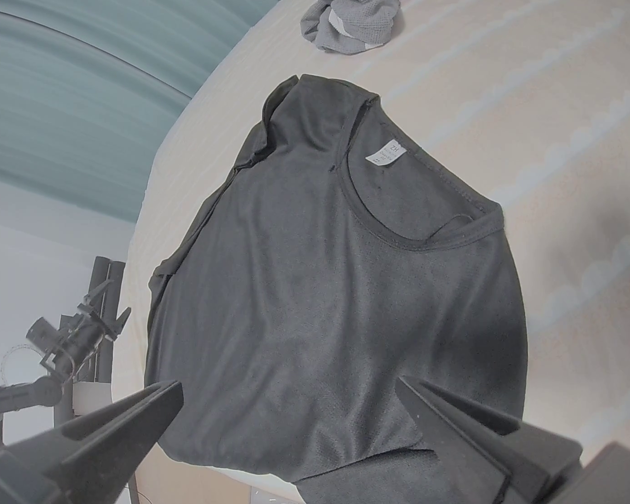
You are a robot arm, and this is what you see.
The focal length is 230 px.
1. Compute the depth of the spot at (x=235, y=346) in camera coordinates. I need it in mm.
246 millimetres
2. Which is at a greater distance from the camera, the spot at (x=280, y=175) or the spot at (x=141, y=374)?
The spot at (x=141, y=374)
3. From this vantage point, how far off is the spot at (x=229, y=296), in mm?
279 millimetres
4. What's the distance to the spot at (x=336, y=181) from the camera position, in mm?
225 millimetres
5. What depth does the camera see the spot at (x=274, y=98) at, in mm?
281 millimetres
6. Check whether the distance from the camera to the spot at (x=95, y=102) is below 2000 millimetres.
Yes
